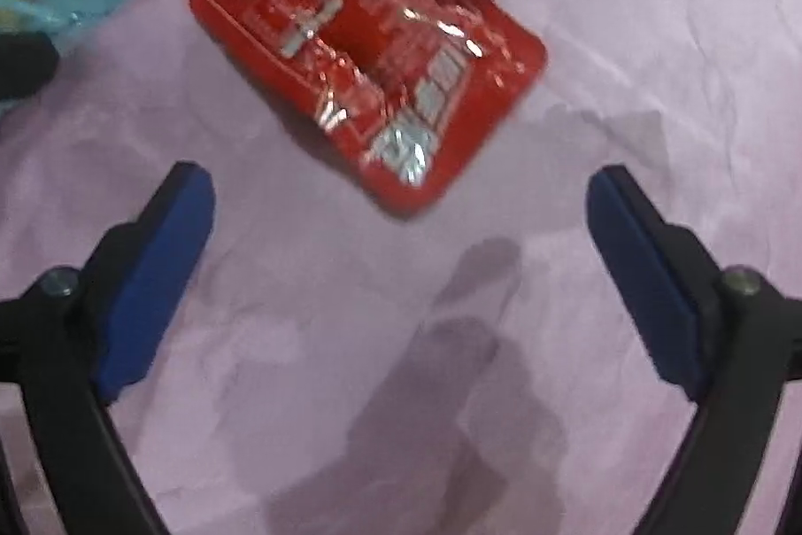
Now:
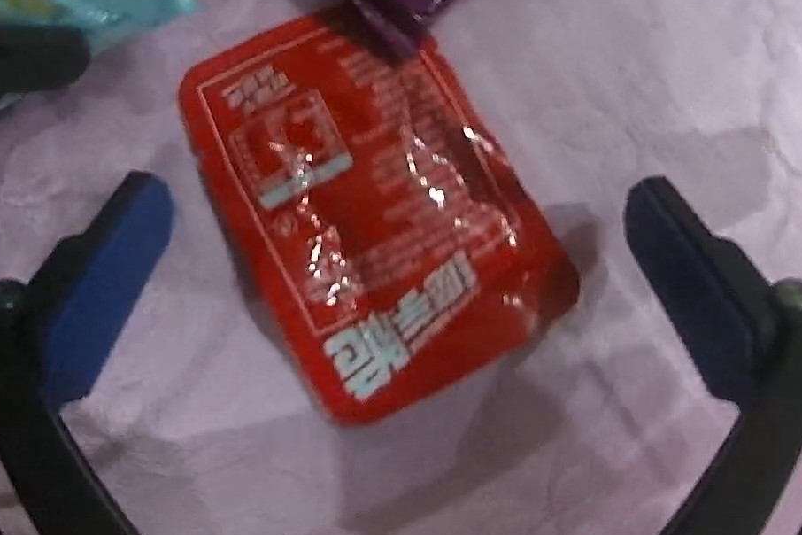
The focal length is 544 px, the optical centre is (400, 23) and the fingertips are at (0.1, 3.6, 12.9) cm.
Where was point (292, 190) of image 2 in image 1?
[304, 35]
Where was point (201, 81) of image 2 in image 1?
out of view
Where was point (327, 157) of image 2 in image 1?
[322, 5]
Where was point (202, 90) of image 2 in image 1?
out of view
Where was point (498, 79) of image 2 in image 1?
out of view
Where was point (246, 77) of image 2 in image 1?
out of view
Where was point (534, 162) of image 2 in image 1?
out of view
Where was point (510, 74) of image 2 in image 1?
out of view
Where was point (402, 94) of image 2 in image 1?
out of view
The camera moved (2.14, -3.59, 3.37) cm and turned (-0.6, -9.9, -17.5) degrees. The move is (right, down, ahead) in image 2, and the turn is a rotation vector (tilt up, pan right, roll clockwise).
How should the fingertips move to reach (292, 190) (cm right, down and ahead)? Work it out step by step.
In image 1: (304, 35)
Lens distortion: small
Without the rotation = (304, 35) rotated by (0.6, 9.9, 17.5) degrees = (399, 14)
Disparity in y = 14 - 190 = -176 px
Pixels from centre = 14 - 23 = -9 px
Depth = (focal length · move down - pixels from centre · move ahead) / disparity = (544 · (-3.59) - (-9) · 3.37) / (-176) = (-1952.96 - (-30.33)) / (-176) = -1922.63 / (-176) = 10.9 cm
Right of the camera ≈ -2.3 cm
Down from the camera ≈ 3.5 cm
Offset = (right, down, depth) - fingertips = (-2.3, 3.5, 10.9) - (0.1, 3.6, 12.9) = (-2.4, -0.1, -2.0) cm
If I closed now, would that point be between the fingertips? maybe
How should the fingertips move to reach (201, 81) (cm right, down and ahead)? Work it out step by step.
In image 1: out of view, so can't triangulate
Depth by eye ≈ 11.5 cm
Right of the camera ≈ -4.4 cm
Down from the camera ≈ 1.3 cm
Offset = (right, down, depth) - fingertips = (-4.4, 1.3, 11.5) - (0.1, 3.6, 12.9) = (-4.5, -2.3, -1.4) cm
If I closed now, would that point be between the fingertips? no
